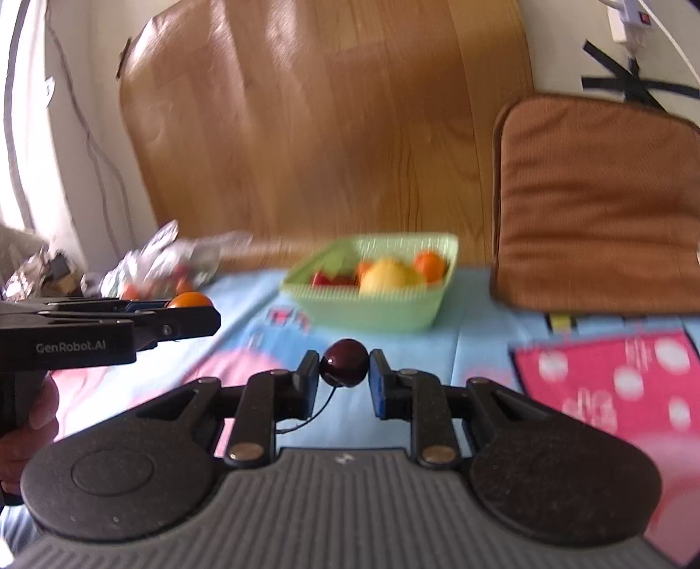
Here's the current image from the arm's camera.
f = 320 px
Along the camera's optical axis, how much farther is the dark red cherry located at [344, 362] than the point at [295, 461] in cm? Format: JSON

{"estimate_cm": 8}

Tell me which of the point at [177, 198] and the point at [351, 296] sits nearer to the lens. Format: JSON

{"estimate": "point at [351, 296]"}

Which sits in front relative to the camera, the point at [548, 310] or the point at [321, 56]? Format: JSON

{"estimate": "point at [548, 310]"}

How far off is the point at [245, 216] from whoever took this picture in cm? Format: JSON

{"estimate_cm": 57}

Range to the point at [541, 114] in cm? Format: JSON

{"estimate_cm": 31}

